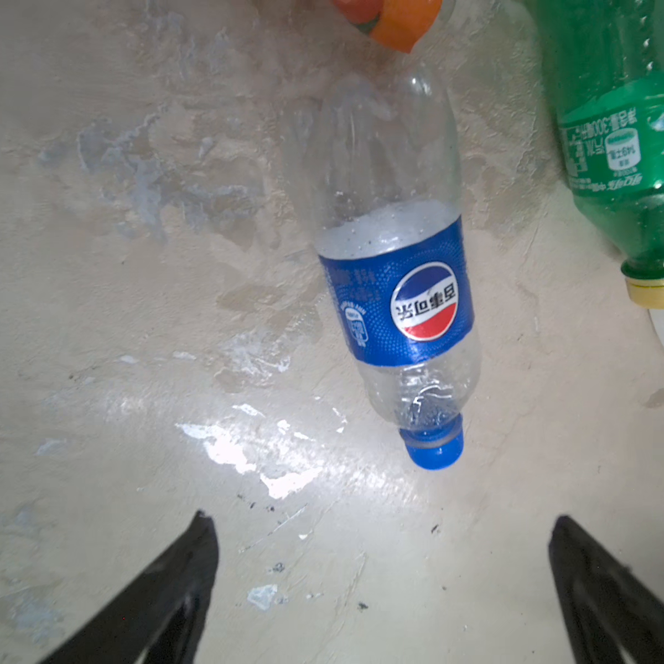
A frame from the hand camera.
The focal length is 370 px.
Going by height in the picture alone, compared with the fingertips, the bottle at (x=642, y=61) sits higher.
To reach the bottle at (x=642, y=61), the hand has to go right.
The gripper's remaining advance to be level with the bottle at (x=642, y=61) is 0.09m.
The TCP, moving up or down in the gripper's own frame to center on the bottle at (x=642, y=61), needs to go 0.11m up.
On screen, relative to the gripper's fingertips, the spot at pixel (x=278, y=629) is lower.
